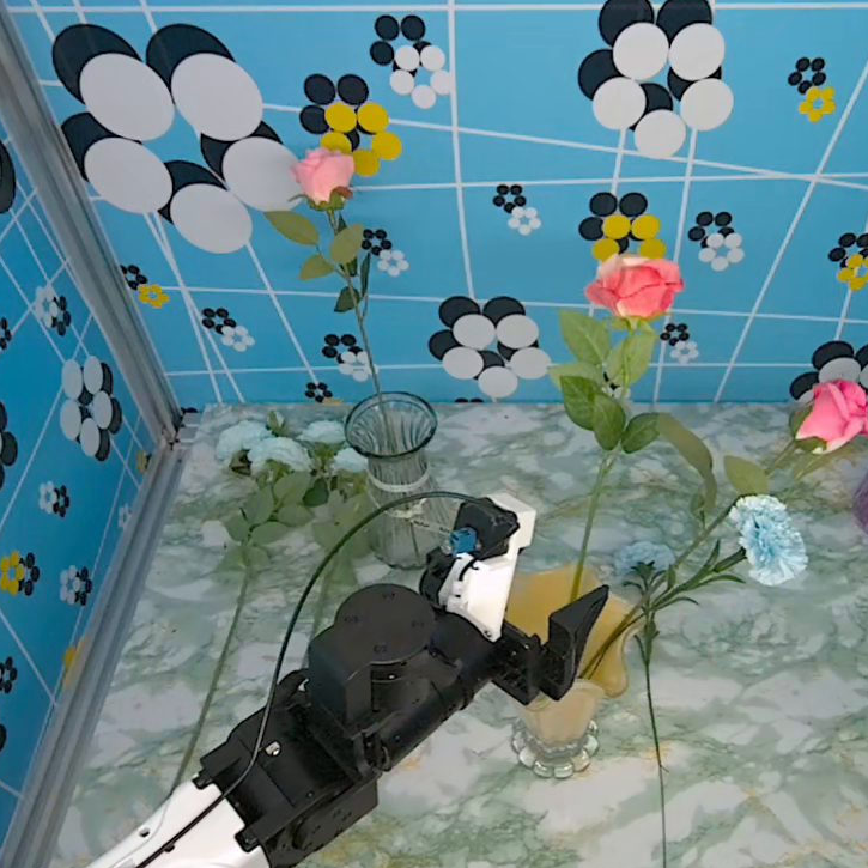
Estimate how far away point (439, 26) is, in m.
0.874
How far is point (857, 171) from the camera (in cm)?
99.2
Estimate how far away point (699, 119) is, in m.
0.945
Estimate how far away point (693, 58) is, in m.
0.892
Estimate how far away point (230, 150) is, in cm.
96.4
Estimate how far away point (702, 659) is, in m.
0.997
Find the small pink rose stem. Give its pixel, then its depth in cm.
(833, 417), 63.0 cm
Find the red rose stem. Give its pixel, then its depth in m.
(626, 292), 0.737 m
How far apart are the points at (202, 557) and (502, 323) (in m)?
0.479
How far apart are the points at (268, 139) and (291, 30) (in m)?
0.120
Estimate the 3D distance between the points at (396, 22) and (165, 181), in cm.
32.7
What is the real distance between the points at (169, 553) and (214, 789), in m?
0.661
